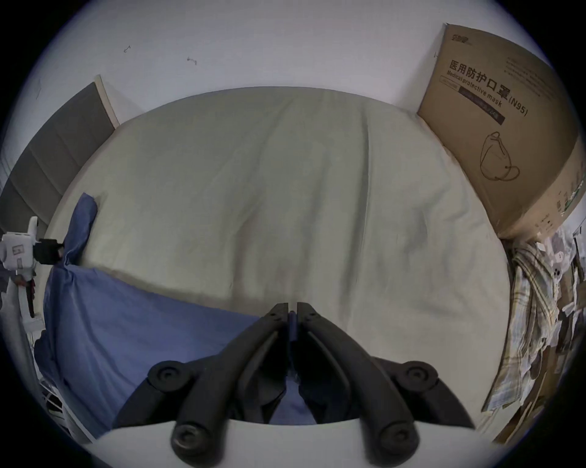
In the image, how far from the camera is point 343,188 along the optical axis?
0.217m

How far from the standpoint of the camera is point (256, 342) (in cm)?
6.6

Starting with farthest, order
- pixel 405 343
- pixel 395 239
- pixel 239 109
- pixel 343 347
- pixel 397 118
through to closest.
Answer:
pixel 397 118 > pixel 239 109 > pixel 395 239 > pixel 405 343 > pixel 343 347

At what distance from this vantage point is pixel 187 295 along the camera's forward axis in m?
0.145

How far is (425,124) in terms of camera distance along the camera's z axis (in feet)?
1.409

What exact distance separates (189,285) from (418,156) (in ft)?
1.507

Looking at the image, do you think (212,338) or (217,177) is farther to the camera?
(217,177)

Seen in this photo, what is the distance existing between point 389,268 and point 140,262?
0.953 ft

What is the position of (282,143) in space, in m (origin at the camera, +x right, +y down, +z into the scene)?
(-0.017, -0.153, 0.265)

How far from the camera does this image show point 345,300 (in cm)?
15.0

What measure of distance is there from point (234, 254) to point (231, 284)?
0.100 ft

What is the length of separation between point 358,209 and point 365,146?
164mm

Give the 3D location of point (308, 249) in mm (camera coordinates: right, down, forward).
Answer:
(16, 16, 173)

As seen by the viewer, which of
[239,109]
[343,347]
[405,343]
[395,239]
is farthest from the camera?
[239,109]

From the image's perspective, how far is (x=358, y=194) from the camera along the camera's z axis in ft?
0.703

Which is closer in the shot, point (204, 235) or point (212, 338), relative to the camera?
point (212, 338)

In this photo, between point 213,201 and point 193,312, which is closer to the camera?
point 193,312

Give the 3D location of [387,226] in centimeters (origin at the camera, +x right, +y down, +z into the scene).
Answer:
(11.6, -0.9, 19.2)

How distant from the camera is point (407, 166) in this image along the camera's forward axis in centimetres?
25.9

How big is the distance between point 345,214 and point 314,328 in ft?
0.490

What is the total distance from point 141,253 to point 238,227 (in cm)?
13.6

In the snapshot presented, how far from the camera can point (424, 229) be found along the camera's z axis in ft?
0.634

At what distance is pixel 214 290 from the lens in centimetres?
15.0
